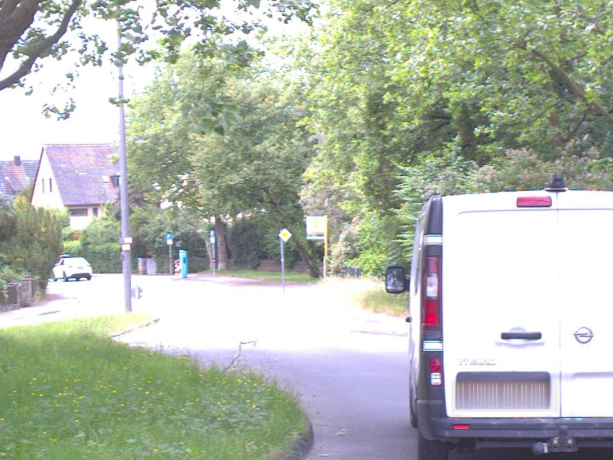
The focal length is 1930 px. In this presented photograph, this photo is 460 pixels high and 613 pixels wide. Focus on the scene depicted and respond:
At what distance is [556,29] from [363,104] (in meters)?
20.6

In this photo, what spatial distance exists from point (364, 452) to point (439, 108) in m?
33.7

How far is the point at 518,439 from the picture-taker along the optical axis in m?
12.2

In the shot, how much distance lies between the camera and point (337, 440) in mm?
15696

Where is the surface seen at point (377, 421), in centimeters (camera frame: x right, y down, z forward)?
(65, 174, 1759)

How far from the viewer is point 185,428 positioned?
13.3 m

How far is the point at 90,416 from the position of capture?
48.1ft

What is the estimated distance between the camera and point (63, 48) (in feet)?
99.8

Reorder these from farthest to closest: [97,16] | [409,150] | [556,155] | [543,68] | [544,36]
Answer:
1. [409,150]
2. [556,155]
3. [543,68]
4. [544,36]
5. [97,16]

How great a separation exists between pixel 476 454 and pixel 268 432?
5.46 feet

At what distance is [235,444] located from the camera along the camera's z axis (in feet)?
40.3

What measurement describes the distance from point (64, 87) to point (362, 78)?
21707 millimetres

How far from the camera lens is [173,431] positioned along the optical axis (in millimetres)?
13201

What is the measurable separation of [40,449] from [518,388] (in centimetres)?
306

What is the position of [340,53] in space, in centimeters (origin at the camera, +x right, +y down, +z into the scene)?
(86, -451, 4985)

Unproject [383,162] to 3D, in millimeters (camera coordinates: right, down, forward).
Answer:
(1968, -1695, 49155)

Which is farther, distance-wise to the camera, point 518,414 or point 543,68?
point 543,68

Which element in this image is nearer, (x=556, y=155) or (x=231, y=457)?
(x=231, y=457)

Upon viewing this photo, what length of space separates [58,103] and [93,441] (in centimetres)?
2094

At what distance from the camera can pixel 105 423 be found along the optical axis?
14498 mm

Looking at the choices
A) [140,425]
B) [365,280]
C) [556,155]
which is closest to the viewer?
[140,425]

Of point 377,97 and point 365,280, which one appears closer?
point 377,97

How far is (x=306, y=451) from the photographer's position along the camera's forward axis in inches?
531
